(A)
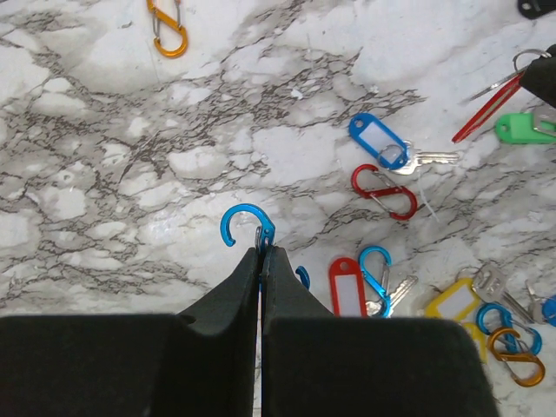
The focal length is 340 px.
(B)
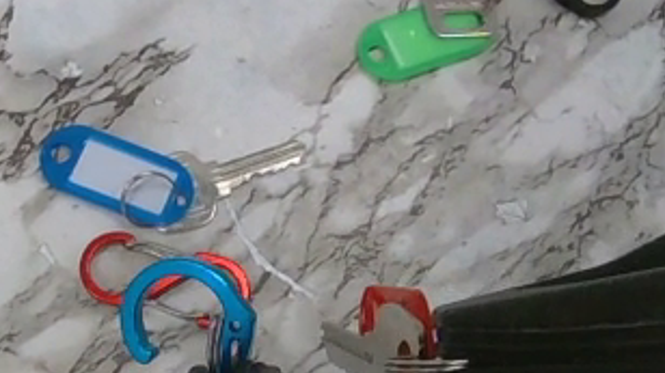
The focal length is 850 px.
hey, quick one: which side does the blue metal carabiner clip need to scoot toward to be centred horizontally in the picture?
Right.
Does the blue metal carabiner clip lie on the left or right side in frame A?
Right.
